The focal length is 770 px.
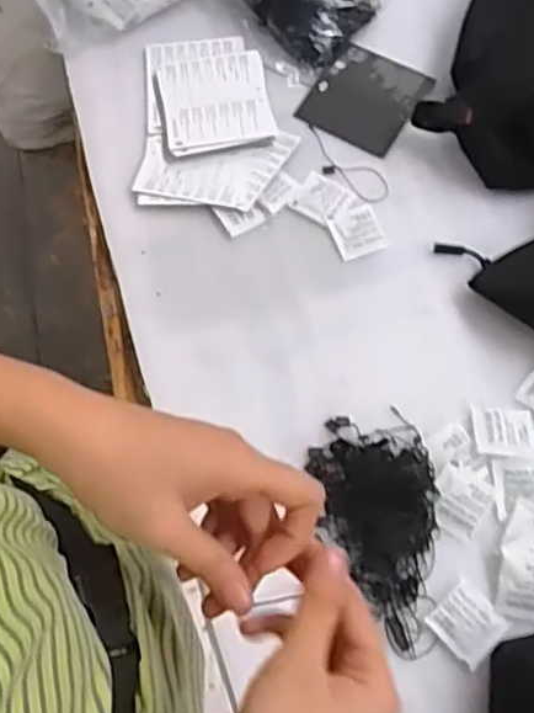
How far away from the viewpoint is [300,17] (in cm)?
66.4

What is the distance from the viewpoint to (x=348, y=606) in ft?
1.20

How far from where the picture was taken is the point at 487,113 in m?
0.60

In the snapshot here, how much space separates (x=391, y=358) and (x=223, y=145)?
229mm

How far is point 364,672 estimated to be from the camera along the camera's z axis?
1.155 feet

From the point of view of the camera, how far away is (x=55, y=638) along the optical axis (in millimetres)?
313

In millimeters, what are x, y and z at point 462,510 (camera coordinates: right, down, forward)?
(129, 100, 543)

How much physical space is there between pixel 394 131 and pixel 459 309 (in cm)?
17.1

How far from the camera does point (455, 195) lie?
63.5 centimetres

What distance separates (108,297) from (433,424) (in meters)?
0.27

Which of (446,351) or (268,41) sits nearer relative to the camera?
(446,351)

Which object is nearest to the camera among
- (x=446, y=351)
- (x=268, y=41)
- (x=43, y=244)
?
(x=446, y=351)

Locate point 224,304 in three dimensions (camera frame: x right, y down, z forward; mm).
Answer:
(-35, -44, 601)

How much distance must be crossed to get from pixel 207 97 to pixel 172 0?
11.2 cm

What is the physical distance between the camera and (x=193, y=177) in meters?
0.63

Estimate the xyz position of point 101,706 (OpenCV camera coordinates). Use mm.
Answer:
(-69, 140, 325)

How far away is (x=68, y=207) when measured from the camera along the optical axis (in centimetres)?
150.9

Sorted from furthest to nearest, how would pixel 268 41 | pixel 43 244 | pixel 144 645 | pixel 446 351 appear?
1. pixel 43 244
2. pixel 268 41
3. pixel 446 351
4. pixel 144 645

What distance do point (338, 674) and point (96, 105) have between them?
508mm

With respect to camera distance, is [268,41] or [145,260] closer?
[145,260]

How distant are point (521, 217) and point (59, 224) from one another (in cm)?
109.9

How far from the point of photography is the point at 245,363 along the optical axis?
1.922 feet
